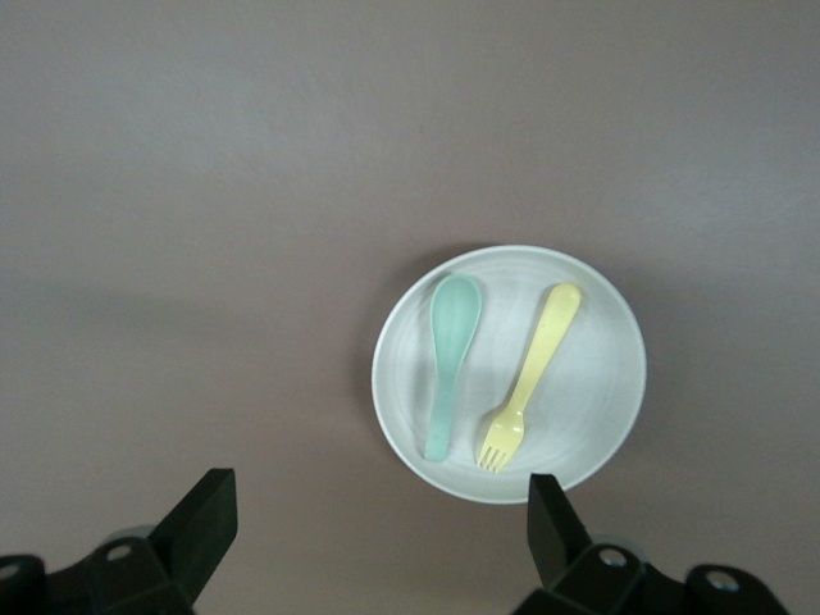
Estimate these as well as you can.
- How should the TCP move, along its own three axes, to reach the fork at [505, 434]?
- 8.0 centimetres right, 5.0 centimetres down, 21.3 centimetres forward
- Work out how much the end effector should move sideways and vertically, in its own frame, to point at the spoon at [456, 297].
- 4.1 centimetres right, 5.6 centimetres up
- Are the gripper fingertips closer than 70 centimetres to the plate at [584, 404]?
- yes
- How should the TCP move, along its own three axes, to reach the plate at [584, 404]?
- 14.3 centimetres right, 2.8 centimetres down, 22.0 centimetres forward
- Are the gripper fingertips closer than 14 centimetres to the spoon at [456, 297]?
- no
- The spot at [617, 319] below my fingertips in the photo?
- no
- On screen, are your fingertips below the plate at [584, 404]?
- yes
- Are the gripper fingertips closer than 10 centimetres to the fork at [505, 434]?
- no
